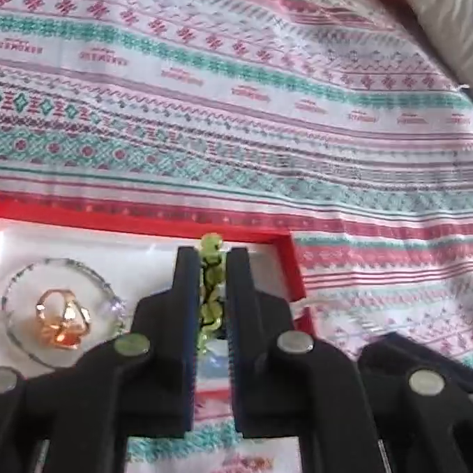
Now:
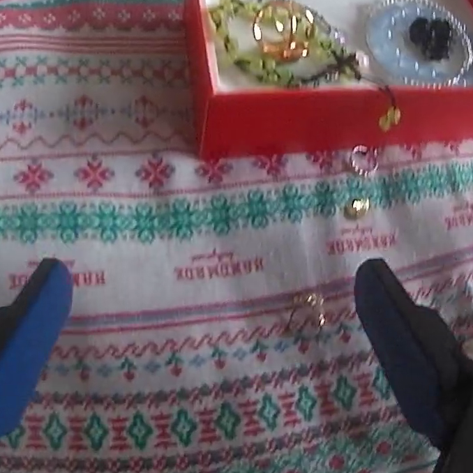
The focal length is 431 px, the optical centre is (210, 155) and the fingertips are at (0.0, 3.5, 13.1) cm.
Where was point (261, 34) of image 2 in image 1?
[37, 312]
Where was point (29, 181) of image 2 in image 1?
out of view
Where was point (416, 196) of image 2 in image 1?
[183, 452]
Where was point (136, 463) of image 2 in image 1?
out of view
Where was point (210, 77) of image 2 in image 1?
out of view
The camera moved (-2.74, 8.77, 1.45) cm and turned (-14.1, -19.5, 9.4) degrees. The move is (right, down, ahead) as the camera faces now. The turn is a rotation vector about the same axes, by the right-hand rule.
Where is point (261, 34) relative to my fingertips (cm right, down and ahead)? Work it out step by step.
Match in image 1: (37, 312)
Lens distortion: too large to triangulate
Depth ≈ 19.0 cm
Right of the camera ≈ 2.3 cm
Down from the camera ≈ -5.5 cm
Offset = (right, down, depth) - fingertips = (2.3, -5.5, 19.0) - (0.0, 3.5, 13.1) = (2.3, -9.0, 5.9) cm
Between the fingers? no
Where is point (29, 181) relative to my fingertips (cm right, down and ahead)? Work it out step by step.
Match in image 1: out of view, so can't triangulate
Depth ≈ 18.2 cm
Right of the camera ≈ -8.1 cm
Down from the camera ≈ 1.2 cm
Offset = (right, down, depth) - fingertips = (-8.1, 1.2, 18.2) - (0.0, 3.5, 13.1) = (-8.1, -2.3, 5.1) cm
Between the fingers? no
